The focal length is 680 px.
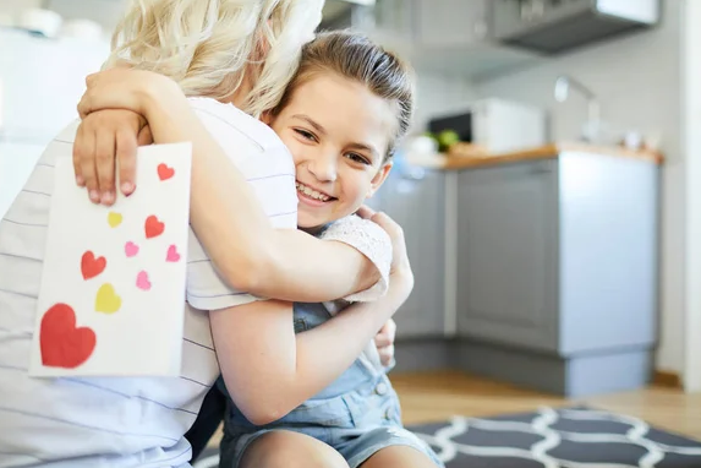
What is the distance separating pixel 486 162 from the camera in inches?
118

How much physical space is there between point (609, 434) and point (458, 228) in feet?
4.46

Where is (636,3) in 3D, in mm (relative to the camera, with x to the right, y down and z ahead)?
(1221, -984, 2899)

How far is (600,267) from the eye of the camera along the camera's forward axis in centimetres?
273

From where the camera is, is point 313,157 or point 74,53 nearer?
point 313,157

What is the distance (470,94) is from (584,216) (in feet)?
5.25

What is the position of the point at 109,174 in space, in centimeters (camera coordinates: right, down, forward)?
(-21, -5, 60)

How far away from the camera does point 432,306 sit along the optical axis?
10.4 ft

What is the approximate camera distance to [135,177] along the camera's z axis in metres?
0.60

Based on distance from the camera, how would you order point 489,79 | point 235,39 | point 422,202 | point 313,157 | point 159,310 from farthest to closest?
1. point 489,79
2. point 422,202
3. point 313,157
4. point 235,39
5. point 159,310

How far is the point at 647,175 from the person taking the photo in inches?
113

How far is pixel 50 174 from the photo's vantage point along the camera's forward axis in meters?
0.65

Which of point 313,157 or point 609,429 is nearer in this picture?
point 313,157

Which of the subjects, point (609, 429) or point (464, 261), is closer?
point (609, 429)

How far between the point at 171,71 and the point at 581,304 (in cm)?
226

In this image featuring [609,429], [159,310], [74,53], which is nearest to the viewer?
[159,310]

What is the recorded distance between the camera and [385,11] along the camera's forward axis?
3.64m

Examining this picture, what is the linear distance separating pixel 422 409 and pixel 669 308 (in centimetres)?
125

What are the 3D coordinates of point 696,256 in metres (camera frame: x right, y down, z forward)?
(1.43, 0.09, 2.80)

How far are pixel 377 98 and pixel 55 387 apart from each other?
1.82 feet

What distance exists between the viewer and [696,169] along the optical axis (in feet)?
9.24

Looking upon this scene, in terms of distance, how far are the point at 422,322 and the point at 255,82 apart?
2.41 metres

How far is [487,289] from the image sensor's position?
2999 millimetres
